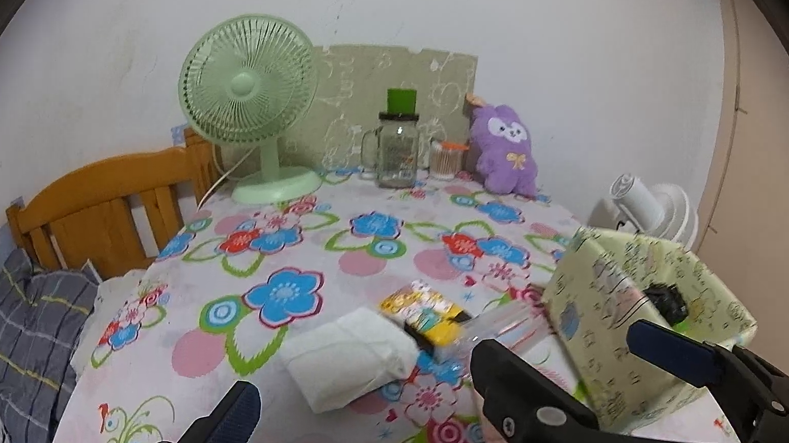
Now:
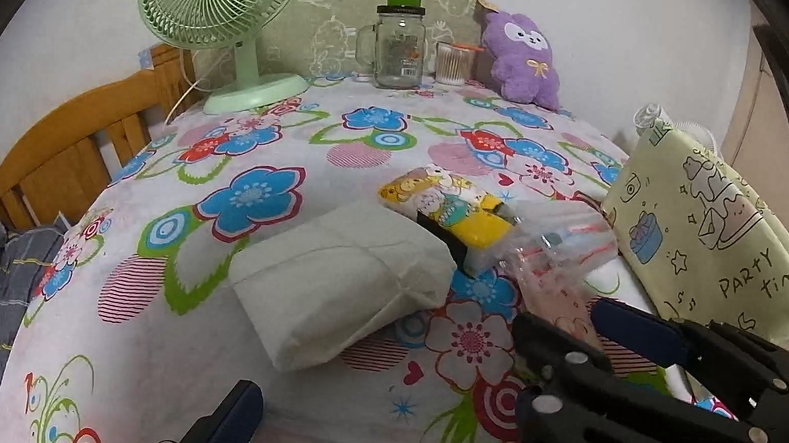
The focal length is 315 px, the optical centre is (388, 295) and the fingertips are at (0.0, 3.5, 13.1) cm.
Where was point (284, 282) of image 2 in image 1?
[316, 360]
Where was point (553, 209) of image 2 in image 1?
[494, 316]
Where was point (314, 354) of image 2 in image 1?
[335, 403]
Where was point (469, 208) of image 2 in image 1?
[438, 318]
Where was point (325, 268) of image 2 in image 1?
[341, 353]
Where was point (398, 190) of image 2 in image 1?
[392, 305]
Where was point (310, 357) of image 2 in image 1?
[333, 405]
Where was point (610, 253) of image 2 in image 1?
[539, 336]
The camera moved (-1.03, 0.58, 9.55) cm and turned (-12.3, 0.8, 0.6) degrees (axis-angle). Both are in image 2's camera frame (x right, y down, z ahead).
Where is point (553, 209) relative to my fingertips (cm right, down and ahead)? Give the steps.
Match in image 1: (494, 316)
Lens distortion: too large to triangulate
Depth: about 16.0 cm
Right of the camera: about 9.6 cm
Down from the camera: about -5.0 cm
From the fingertips = (right, down, depth) - fingertips = (9.6, -5.0, 16.0) - (0.0, 3.5, 13.1) = (9.6, -8.5, 2.9) cm
Between the fingers? no
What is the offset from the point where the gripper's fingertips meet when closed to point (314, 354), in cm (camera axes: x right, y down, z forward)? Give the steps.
Match in image 1: (335, 403)
Lens distortion: too large to triangulate
Depth: about 11.2 cm
Right of the camera = (x - centre x) * depth / focal length = (314 - 388) * 11.2 / 315 = -2.6 cm
Down from the camera = (y - centre y) * depth / focal length = (354 - 295) * 11.2 / 315 = 2.1 cm
From the fingertips = (right, down, depth) - fingertips = (-2.6, 2.1, 11.2) - (0.0, 3.5, 13.1) = (-2.6, -1.4, -1.9) cm
Between the fingers? maybe
